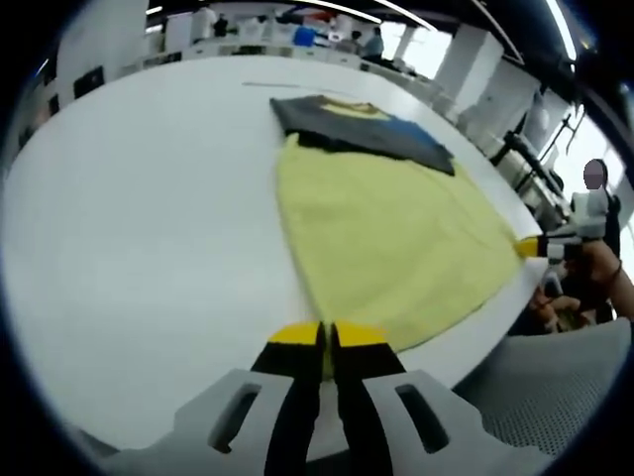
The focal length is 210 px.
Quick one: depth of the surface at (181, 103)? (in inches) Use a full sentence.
Along the camera's viewing axis, the surface at (181, 103) is 10.5 inches out.
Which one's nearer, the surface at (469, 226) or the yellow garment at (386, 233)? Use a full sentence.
Weighing the surface at (469, 226) against the yellow garment at (386, 233) for camera distance, the nearer is the yellow garment at (386, 233).
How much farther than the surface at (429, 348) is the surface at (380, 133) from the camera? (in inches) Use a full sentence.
Depth-wise, the surface at (380, 133) exceeds the surface at (429, 348) by 7.4 inches.
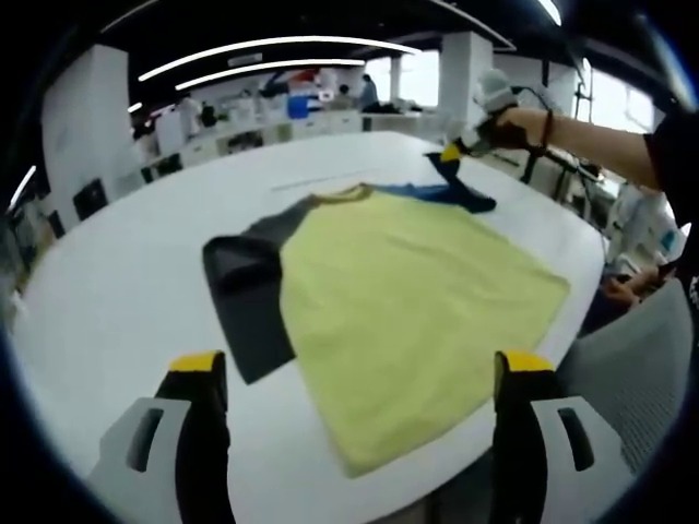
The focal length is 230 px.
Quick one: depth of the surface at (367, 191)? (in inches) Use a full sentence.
Along the camera's viewing axis, the surface at (367, 191) is 18.2 inches out.
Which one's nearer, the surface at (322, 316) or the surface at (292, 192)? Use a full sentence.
Weighing the surface at (322, 316) against the surface at (292, 192) for camera distance, the nearer is the surface at (322, 316).
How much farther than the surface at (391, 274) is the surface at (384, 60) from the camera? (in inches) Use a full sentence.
Depth-wise, the surface at (384, 60) exceeds the surface at (391, 274) by 161.1 inches.
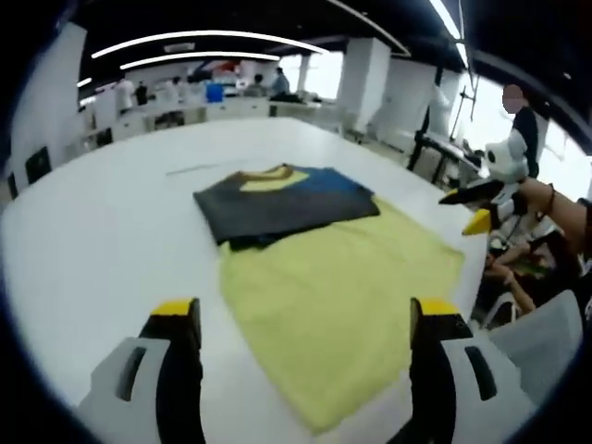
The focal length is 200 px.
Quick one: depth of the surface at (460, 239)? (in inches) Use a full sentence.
Along the camera's viewing axis, the surface at (460, 239) is 13.0 inches out.
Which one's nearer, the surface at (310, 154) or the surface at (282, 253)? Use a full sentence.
Weighing the surface at (310, 154) against the surface at (282, 253) for camera distance, the nearer is the surface at (282, 253).
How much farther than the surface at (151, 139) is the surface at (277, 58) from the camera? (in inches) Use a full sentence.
Depth-wise, the surface at (277, 58) exceeds the surface at (151, 139) by 165.5 inches.
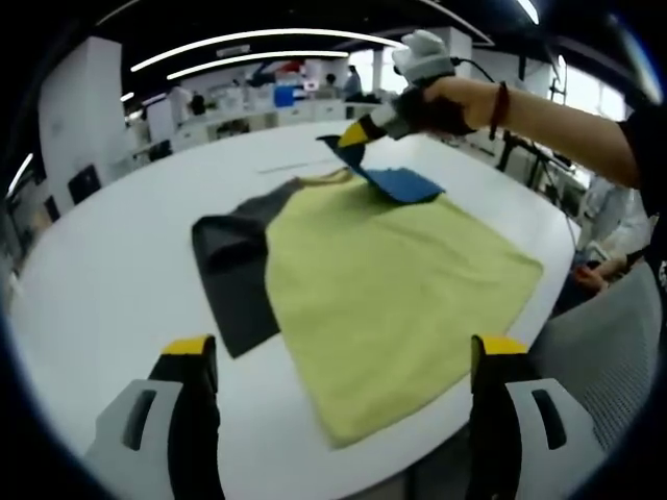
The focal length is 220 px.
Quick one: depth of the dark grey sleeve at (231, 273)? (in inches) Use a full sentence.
Along the camera's viewing axis, the dark grey sleeve at (231, 273) is 9.9 inches out.
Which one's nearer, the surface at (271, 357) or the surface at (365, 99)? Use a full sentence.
Weighing the surface at (271, 357) against the surface at (365, 99) for camera distance, the nearer is the surface at (271, 357).
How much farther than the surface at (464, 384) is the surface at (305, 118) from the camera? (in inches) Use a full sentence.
Depth-wise, the surface at (305, 118) exceeds the surface at (464, 384) by 77.8 inches.
